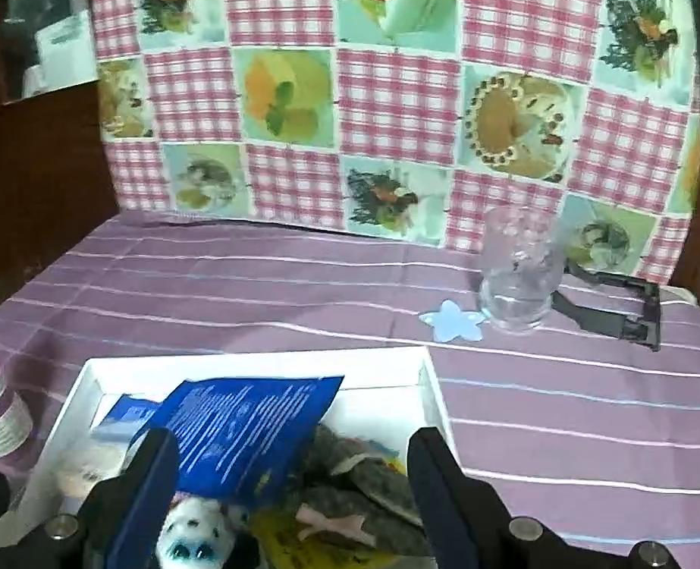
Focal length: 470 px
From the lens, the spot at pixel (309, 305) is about 18.1 in away.
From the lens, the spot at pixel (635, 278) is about 18.1 in away.
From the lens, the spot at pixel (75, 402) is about 11.7 in away.
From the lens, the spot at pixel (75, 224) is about 28.1 in away.
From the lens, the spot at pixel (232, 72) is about 18.9 in away.
